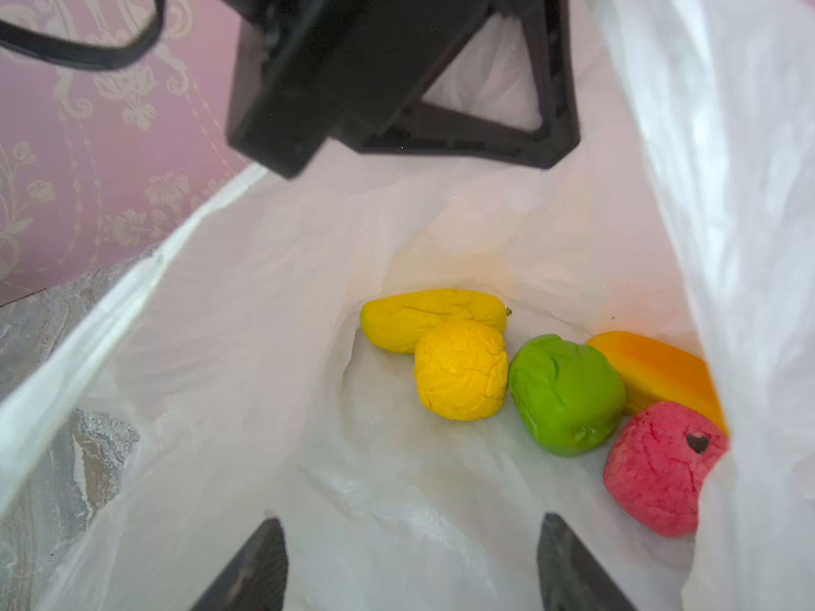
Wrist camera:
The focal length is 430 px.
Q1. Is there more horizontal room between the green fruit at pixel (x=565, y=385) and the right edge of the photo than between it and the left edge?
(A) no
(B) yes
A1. A

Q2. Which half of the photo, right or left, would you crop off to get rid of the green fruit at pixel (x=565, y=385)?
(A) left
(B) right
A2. B

